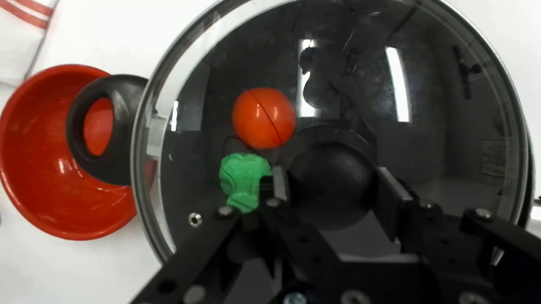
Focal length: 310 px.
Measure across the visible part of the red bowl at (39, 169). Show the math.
True span ≈ 15.8 cm
Edge pixels: (43, 70), (76, 240)
Span in pixels = √((76 - 43)² + (240 - 70)²) = 173 px
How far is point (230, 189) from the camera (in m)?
0.22
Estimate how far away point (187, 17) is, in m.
0.32
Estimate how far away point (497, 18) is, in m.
0.28
